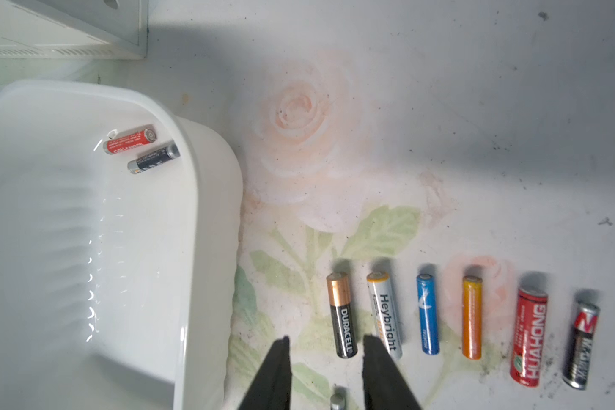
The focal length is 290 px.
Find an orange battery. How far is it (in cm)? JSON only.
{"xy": [472, 284], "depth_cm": 16.2}
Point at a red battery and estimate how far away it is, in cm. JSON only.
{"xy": [144, 136], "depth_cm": 21.2}
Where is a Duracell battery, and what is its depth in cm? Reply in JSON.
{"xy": [339, 279], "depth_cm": 17.9}
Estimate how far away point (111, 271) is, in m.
0.240
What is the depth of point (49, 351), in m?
0.223
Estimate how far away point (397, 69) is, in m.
0.172
